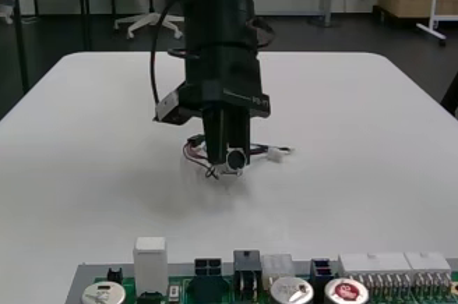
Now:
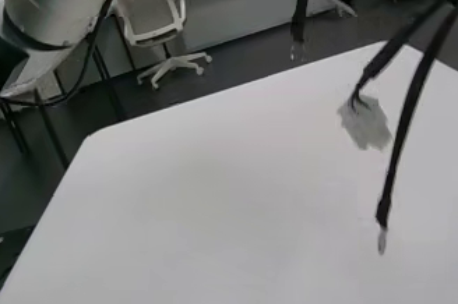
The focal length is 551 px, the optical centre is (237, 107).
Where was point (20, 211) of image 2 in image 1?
out of view
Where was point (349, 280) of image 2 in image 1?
[296, 240]
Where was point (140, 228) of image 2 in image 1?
[106, 147]
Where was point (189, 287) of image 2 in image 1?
[145, 209]
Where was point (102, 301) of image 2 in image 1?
[58, 200]
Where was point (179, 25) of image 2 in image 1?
out of view
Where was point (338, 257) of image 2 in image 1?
[289, 219]
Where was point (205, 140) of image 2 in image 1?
hidden
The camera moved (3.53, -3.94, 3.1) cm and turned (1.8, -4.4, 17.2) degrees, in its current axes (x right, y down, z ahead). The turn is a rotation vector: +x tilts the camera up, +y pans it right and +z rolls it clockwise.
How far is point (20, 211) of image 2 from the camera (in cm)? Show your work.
Match in image 1: out of view, so can't triangulate
Depth by eye ~ 294.0 cm
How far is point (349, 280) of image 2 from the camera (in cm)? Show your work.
Match in image 1: (296, 240)
Lens distortion: small
With the camera's turn undone = (296, 240) rotated by (-1.8, 4.4, -17.2) degrees = (380, 230)
Parallax in y = 230 - 280 = -50 px
Pixels from centre = 230 - 107 = 123 px
Depth = (focal length * move down - pixels from centre * move ahead) / parallax = (551 * (-3.94) - 123 * 3.1) / (-50) = (-2170.94 - 381.3) / (-50) = -2552.24 / (-50) = 51.0 cm
